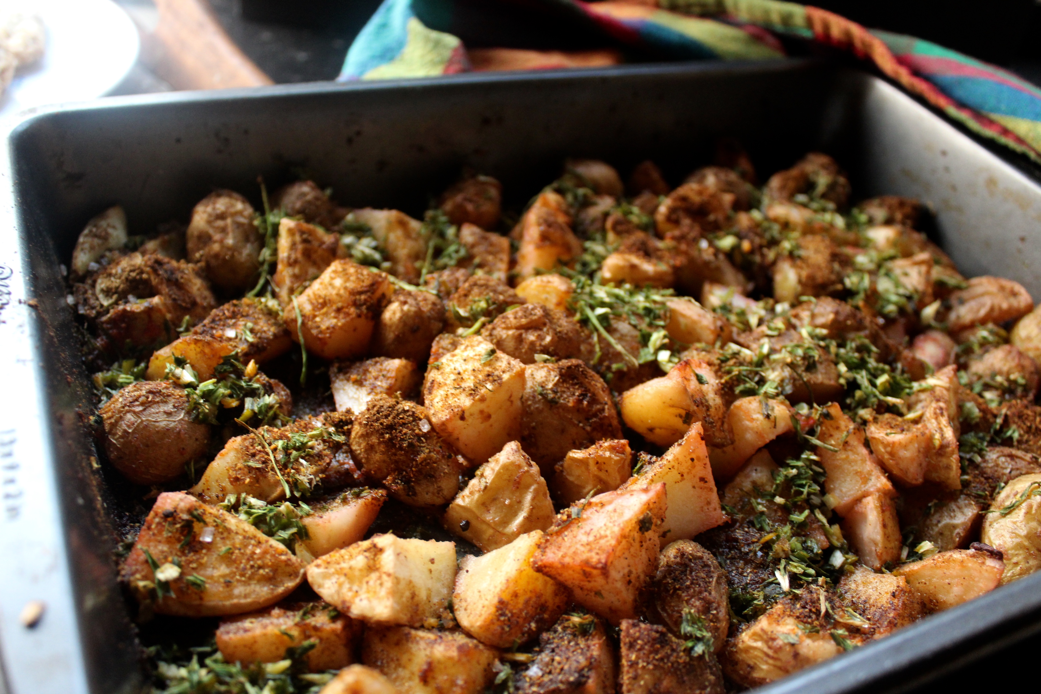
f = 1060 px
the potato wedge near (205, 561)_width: 3 centimetres
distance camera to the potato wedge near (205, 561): 31 centimetres
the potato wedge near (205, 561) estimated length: 5 centimetres
